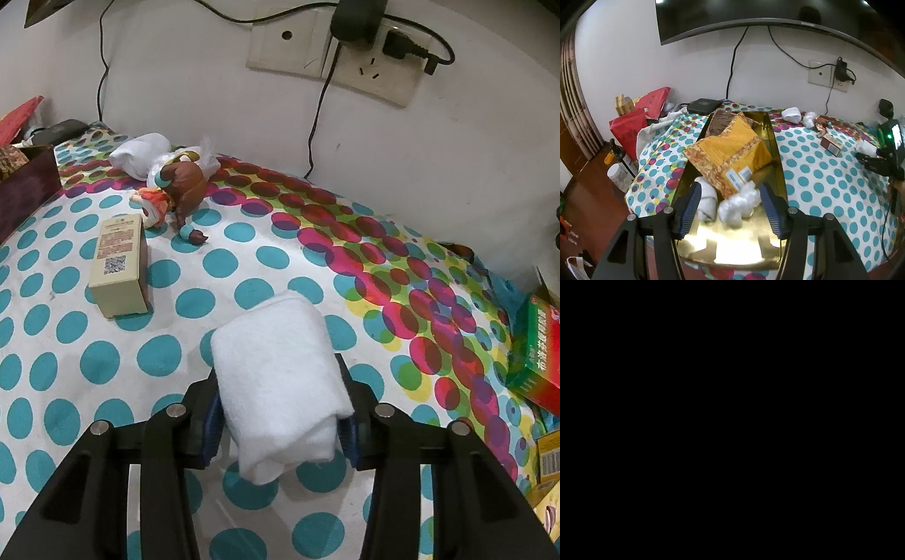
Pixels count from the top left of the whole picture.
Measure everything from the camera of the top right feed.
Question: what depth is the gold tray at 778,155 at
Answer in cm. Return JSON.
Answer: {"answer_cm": 21.5}

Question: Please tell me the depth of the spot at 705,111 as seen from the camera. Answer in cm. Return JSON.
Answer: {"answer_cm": 45.3}

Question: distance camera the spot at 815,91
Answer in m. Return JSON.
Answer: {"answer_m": 0.373}

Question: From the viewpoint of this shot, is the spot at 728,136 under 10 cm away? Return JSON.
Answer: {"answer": false}

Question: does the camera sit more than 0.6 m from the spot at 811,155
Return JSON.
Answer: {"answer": false}

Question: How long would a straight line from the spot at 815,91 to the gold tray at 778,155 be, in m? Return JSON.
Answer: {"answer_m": 0.349}

